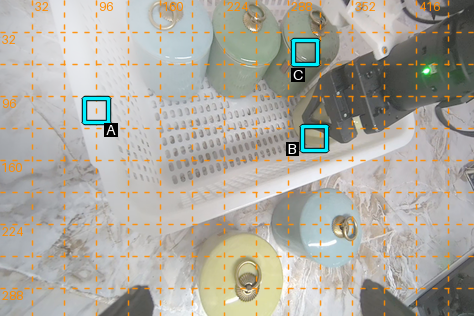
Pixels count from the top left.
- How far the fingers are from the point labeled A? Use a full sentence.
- The gap from the gripper tips to the point labeled A is around 17.1 centimetres.
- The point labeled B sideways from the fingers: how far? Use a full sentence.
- The arm's lateral step to align the jaws with the point labeled B is 8.1 centimetres right.
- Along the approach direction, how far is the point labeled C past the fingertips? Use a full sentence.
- The gripper's remaining advance to be level with the point labeled C is 22.4 centimetres.
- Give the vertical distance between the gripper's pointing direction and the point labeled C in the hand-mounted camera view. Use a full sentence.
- The gripper's vertical error to the point labeled C, expressed in its own frame, is 8.7 centimetres up.
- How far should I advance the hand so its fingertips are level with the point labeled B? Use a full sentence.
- The remaining forward travel before the fingers are even with the point labeled B is 22.9 centimetres.
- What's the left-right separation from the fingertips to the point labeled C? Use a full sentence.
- Compared with the fingertips, the point labeled C sits off to the side by 5.7 centimetres right.
